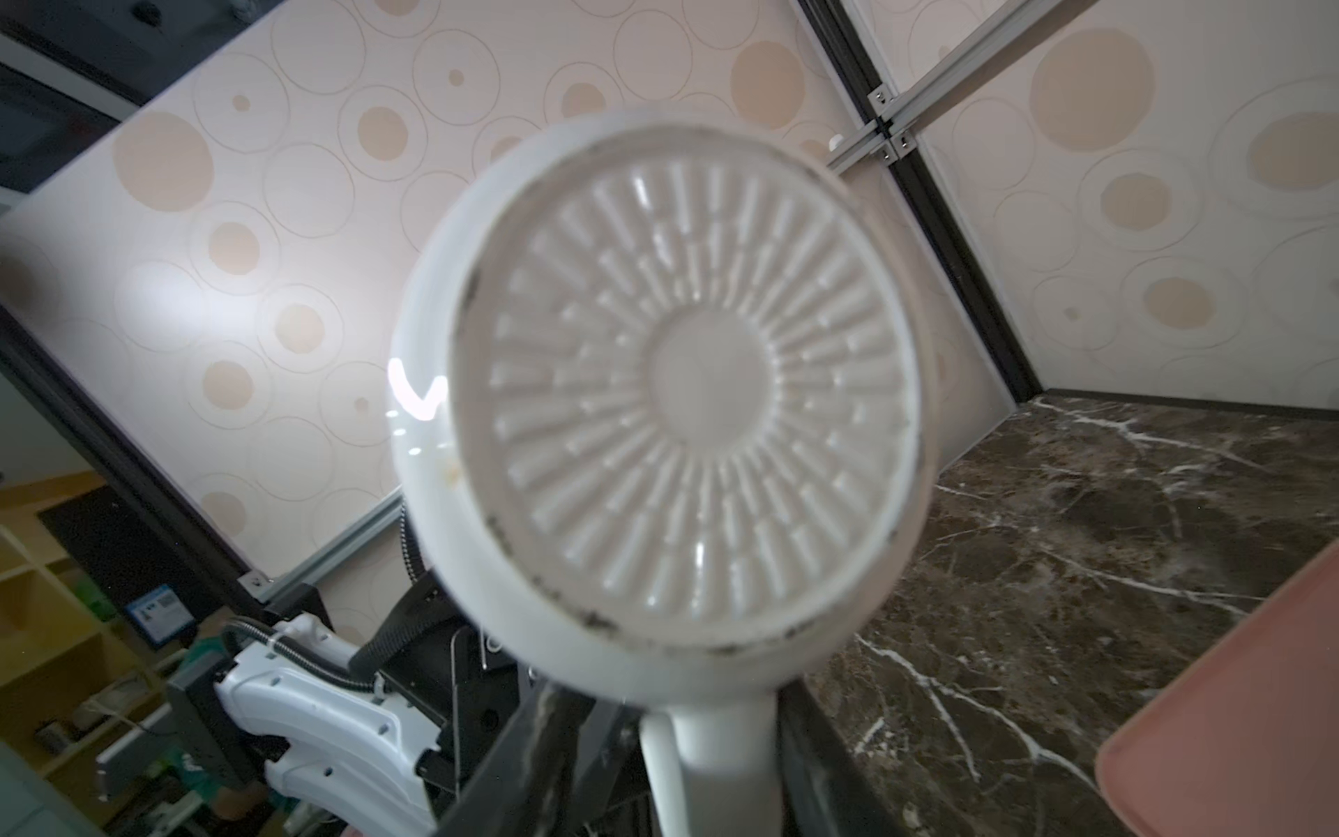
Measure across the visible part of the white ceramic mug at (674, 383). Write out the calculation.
Real span: about 7.1 cm
Edges: (541, 669), (785, 147)
Apparent span = sqrt((785 - 541)^2 + (669 - 147)^2) = 576 px
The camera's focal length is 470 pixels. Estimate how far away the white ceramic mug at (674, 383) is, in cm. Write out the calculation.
Distance = focal length * real span / apparent span = 470 * 7.1 / 576 = 5.8 cm
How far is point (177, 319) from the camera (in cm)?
57.2
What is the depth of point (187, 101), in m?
0.550
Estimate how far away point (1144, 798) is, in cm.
28.6
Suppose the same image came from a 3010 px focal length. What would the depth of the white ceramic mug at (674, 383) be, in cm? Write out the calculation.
Distance = focal length * real span / apparent span = 3010 * 7.1 / 576 = 37.1 cm
